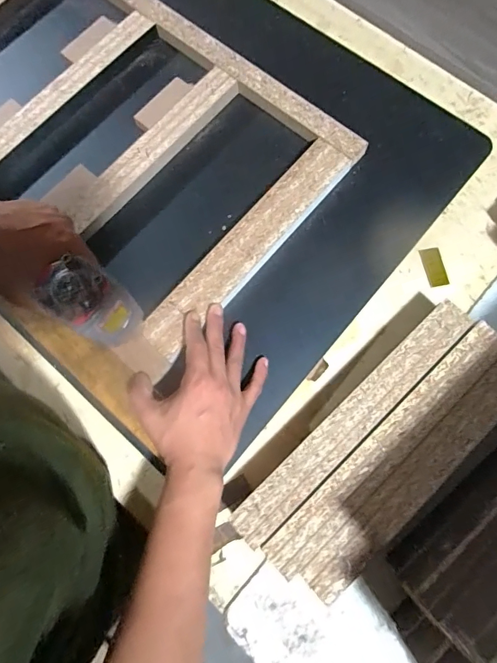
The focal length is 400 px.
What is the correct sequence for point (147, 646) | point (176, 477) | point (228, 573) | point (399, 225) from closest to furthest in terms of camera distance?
point (147, 646), point (176, 477), point (228, 573), point (399, 225)

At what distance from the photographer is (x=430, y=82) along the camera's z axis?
0.532m

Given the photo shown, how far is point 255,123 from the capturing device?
1.704 feet

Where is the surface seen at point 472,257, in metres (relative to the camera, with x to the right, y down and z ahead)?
(0.266, -0.088, 0.474)

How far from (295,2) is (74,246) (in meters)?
0.529

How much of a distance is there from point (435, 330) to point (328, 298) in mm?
115

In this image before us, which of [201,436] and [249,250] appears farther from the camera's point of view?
[249,250]

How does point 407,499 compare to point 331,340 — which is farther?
point 331,340

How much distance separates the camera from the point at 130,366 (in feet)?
1.408

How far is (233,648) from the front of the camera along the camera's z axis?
3.963ft

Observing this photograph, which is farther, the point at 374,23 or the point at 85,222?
the point at 374,23

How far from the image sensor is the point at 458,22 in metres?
0.548

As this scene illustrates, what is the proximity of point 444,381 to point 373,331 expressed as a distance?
91 mm

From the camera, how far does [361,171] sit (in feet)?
1.597

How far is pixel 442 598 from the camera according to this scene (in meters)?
0.302

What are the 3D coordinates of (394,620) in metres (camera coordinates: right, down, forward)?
(0.139, 0.272, 0.394)

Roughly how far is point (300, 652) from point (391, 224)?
1.478 ft

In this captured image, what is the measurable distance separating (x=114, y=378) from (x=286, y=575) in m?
0.249

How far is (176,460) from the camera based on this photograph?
1.182 ft

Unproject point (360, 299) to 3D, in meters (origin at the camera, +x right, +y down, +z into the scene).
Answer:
(0.126, -0.037, 0.451)

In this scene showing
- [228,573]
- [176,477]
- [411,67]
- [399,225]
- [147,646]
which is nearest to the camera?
[147,646]

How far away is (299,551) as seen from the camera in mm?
375

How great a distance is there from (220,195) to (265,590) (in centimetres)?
44.1
